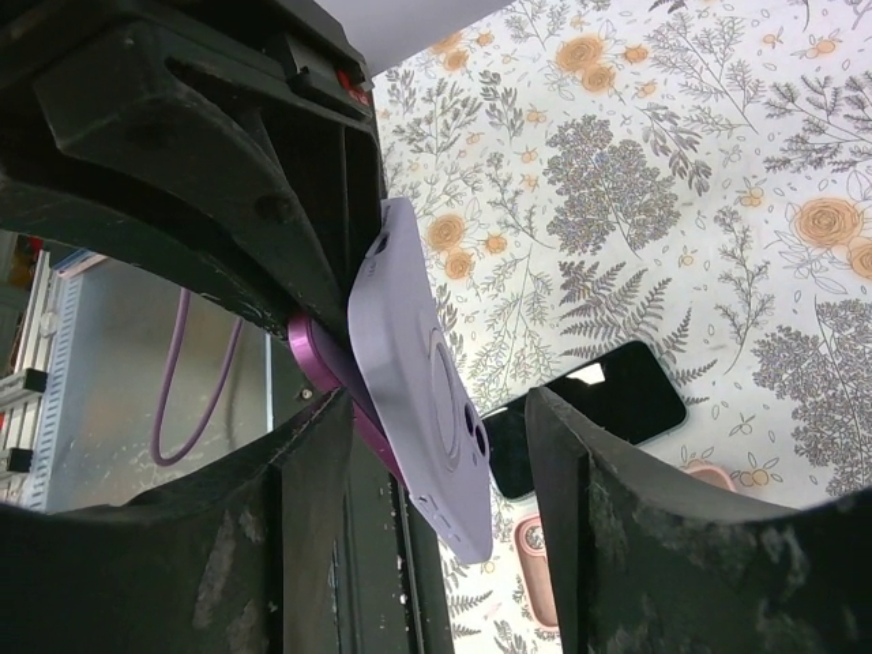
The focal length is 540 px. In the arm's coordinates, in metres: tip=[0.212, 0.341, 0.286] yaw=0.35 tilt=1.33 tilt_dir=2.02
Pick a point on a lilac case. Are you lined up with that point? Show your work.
Lilac case: at (409, 314)
Where the gripper would land if lowered straight down: (592, 511)
Offset right in the image ≈ -0.007 m
Offset up in the image ≈ 0.027 m
Image right, in the arm's axes = (cos(yaw), sin(yaw)) = (cos(0.35), sin(0.35)) = (0.939, 0.343)
Image up, in the arm's axes = (-sin(yaw), cos(yaw)) = (-0.343, 0.939)
Move = offset right · image right + offset up · image up = -0.007 · (0.939, 0.343) + 0.027 · (-0.343, 0.939) = (-0.016, 0.023) m
Goal = tip + move = (0.212, 0.341) + (-0.016, 0.023) = (0.196, 0.364) m
Distance to move = √((-0.016)² + 0.023²) = 0.028 m
Lined up (within 0.02 m)? 0.028 ≥ 0.02, so no
